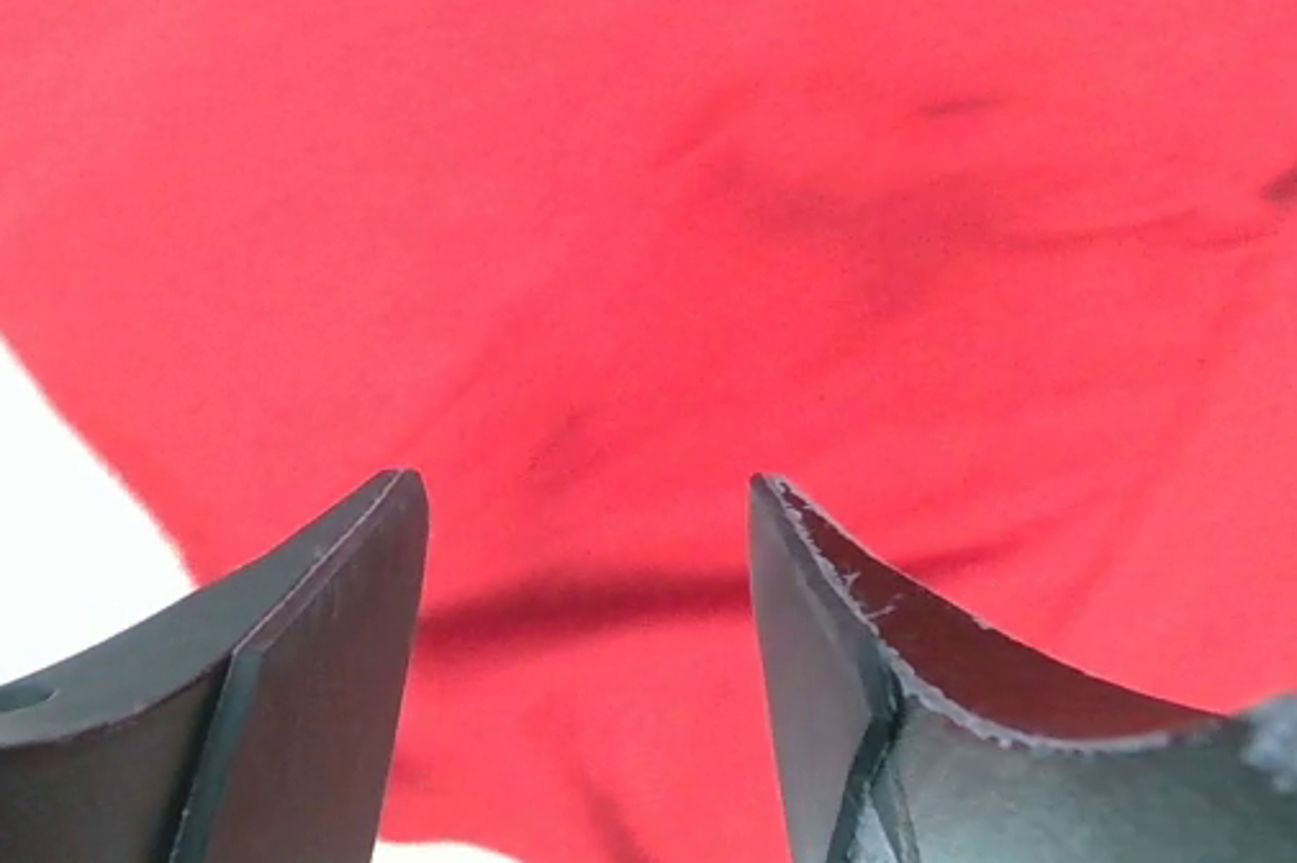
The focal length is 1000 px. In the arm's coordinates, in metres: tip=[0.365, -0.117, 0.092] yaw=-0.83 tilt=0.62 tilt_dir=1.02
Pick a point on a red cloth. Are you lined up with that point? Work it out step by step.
Red cloth: pixel (597, 114)
Spot straight below the gripper: (666, 348)
Error right in the picture ≈ -0.016 m
Error up in the picture ≈ 0.051 m
Picture right, in the arm's axes = (cos(yaw), sin(yaw)) = (cos(-0.83), sin(-0.83)) = (0.675, -0.738)
Picture up, in the arm's axes = (-sin(yaw), cos(yaw)) = (0.738, 0.675)
Move = error right × picture right + error up × picture up = -0.016 × (0.675, -0.738) + 0.051 × (0.738, 0.675) = (0.027, 0.046) m
Goal = tip + move = (0.365, -0.117) + (0.027, 0.046) = (0.392, -0.071) m
Distance to move = √(0.027² + 0.046²) = 0.053 m
Lined up (within 0.02 m)? 0.053 ≥ 0.02, so no
